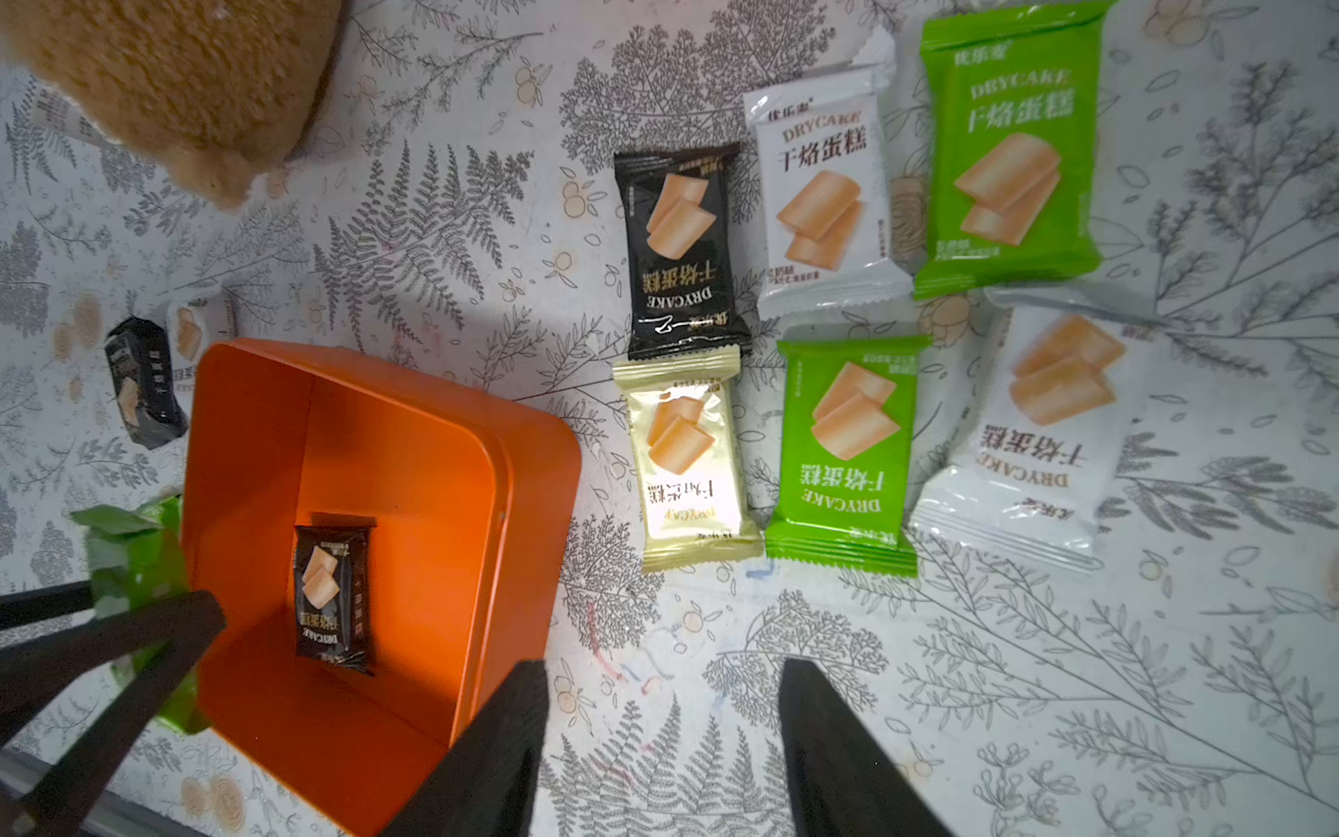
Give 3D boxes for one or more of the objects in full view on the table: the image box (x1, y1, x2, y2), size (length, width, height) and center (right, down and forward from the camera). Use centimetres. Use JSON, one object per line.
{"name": "white snack packet", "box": [909, 286, 1164, 571], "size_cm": [8.2, 5.4, 1.8], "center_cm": [12.0, 0.3, 16.0]}
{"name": "yellow snack packet", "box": [613, 345, 763, 573], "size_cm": [8.2, 5.1, 2.0], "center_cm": [0.9, 1.6, 19.7]}

